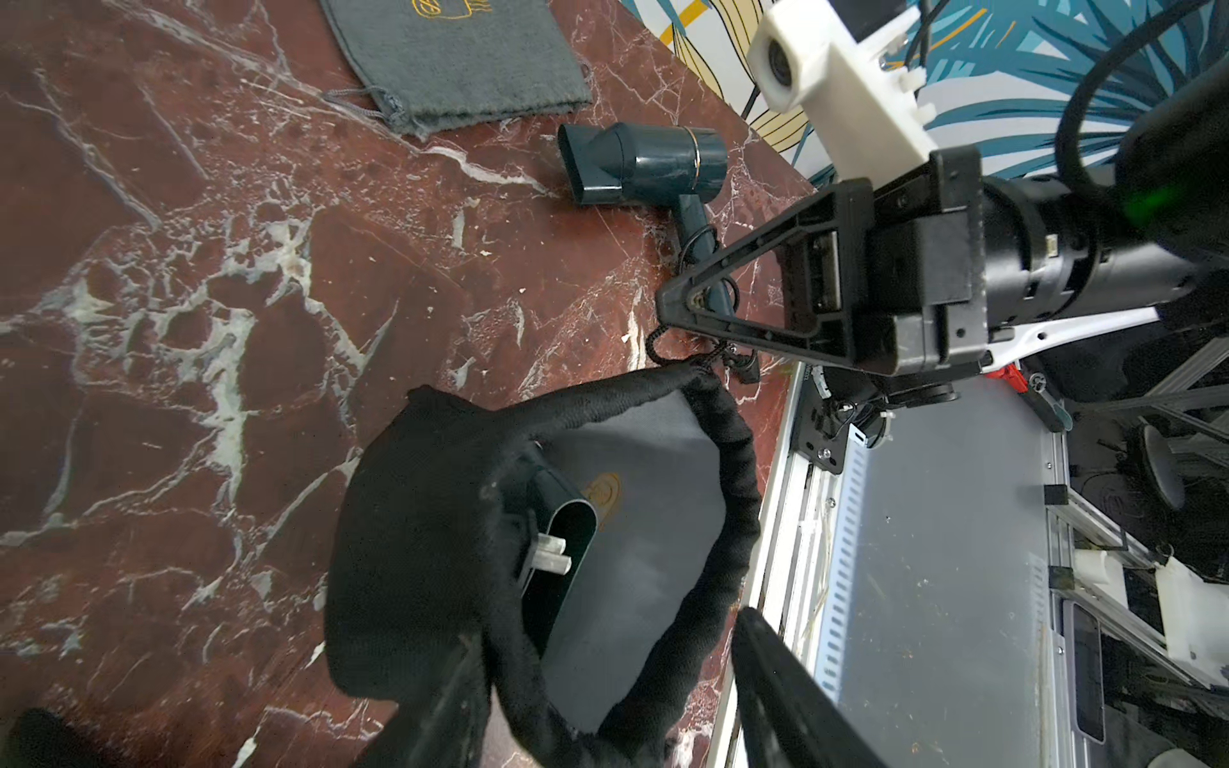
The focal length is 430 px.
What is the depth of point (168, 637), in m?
0.228
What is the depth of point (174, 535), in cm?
23.8
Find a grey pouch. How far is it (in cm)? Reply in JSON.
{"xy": [454, 62], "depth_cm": 37.7}
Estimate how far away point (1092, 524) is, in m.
0.664
